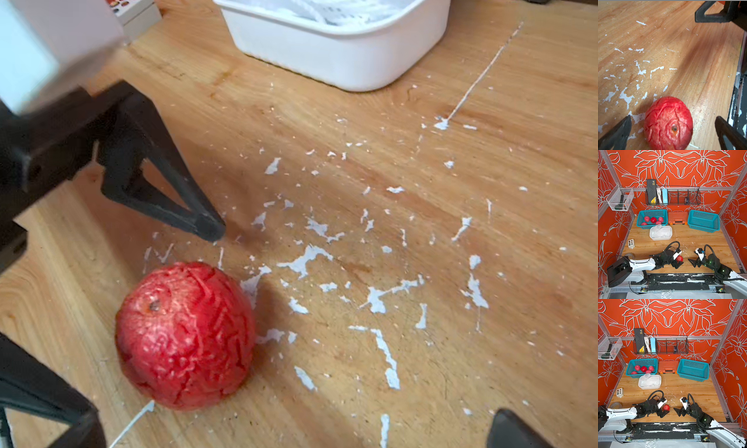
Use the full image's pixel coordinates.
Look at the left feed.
- the apple at (186, 333) sideways distance from gripper (meters): 0.050 to the left
- the apple at (186, 333) distance to camera (meters): 0.172
